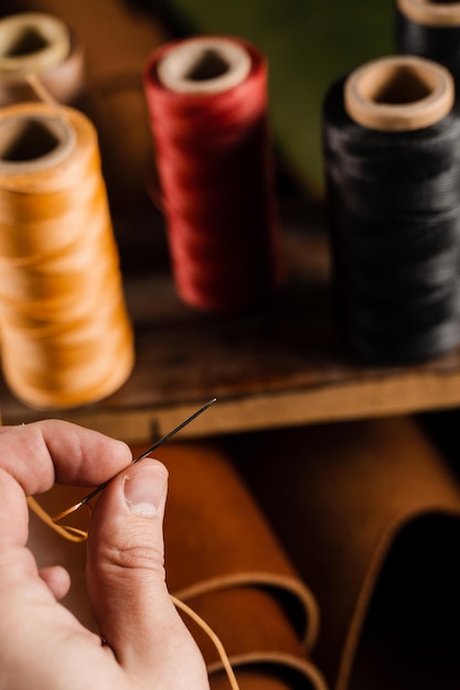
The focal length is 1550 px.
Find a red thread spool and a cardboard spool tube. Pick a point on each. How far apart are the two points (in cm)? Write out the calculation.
Red thread spool: pixel (214, 171), depth ≈ 57.1 cm
Cardboard spool tube: pixel (398, 94), depth ≈ 53.8 cm
Difference across the image ≈ 6.8 cm
Depth difference = 57.1 - 53.8 = 3.3 cm
Total distance = √(difference across the image² + depth difference²) = √(6.8² + 3.3²) = 7.6 cm
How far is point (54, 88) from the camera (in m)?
0.60
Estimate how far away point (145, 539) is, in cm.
36.7
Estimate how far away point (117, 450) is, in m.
0.37
